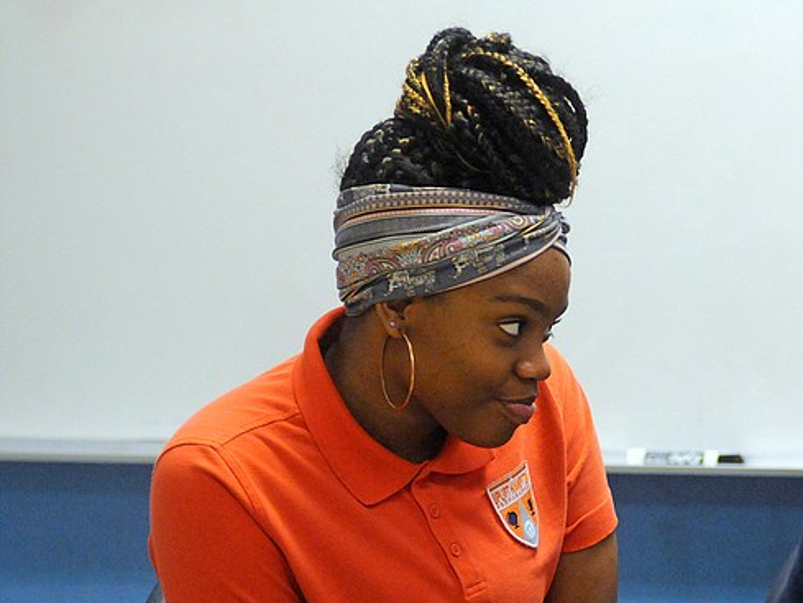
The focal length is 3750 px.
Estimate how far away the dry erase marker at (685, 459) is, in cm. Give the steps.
Edges: (626, 457), (745, 459)
Physical size across the view ≈ 12.1 cm
Size in pixels = √((745 - 626)² + (459 - 457)²) = 119 px
Depth = focal length × physical size / size in pixels = 3750 × 12.1 / 119 = 381.3 cm
